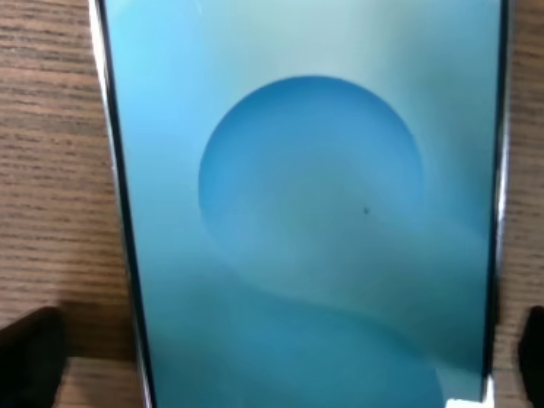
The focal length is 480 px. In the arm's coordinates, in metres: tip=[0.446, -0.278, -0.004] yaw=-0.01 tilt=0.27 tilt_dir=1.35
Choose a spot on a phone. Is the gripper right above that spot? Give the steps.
Phone: pixel (303, 31)
Spot straight below the gripper: (291, 333)
Offset right in the picture ≈ 0.000 m
Offset up in the picture ≈ 0.058 m
Picture right, in the arm's axes = (cos(yaw), sin(yaw)) = (cos(-0.01), sin(-0.01)) = (1.000, -0.010)
Picture up, in the arm's axes = (-sin(yaw), cos(yaw)) = (0.010, 1.000)
Move = offset right × picture right + offset up × picture up = 0.000 × (1.000, -0.010) + 0.058 × (0.010, 1.000) = (0.001, 0.058) m
Target = tip + move = (0.446, -0.278) + (0.001, 0.058) = (0.447, -0.220) m
Length of the move = √(0.001² + 0.058²) = 0.058 m
Lined up (within 0.02 m)? 0.058 ≥ 0.02, so no
